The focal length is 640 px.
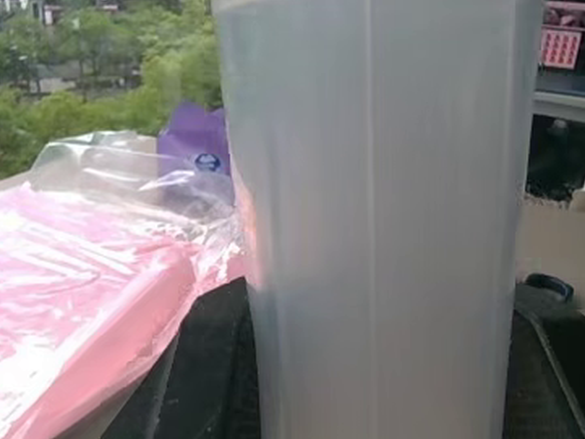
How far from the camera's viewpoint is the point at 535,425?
0.228 feet

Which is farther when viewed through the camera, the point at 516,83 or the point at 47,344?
the point at 47,344

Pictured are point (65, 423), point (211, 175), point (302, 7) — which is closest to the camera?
point (302, 7)

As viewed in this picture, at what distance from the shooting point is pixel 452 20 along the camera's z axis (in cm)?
6.3

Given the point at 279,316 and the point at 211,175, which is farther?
the point at 211,175

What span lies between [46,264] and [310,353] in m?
0.37

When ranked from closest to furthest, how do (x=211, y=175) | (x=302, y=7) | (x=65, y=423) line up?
(x=302, y=7)
(x=65, y=423)
(x=211, y=175)

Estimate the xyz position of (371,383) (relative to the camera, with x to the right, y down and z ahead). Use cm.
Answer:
(0.9, 1.9, 7.3)

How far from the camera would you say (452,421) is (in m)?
0.07

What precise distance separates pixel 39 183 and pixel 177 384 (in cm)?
49.3

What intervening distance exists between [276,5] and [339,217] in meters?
0.02

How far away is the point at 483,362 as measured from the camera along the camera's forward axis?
7.4cm

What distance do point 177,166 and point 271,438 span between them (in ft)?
1.41

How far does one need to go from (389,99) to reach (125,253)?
0.38 meters

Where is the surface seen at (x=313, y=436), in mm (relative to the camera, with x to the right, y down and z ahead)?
(3, 27, 79)

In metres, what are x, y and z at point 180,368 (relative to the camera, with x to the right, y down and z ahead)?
(-0.013, 0.017, 0.072)

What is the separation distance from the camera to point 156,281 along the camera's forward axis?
1.287 ft

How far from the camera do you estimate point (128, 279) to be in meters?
0.40

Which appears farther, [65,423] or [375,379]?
[65,423]

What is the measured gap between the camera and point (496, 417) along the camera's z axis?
0.08 meters

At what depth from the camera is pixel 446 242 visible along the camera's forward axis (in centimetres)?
6.8

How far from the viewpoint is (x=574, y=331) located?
72 millimetres

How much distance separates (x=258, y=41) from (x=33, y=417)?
10.20 inches
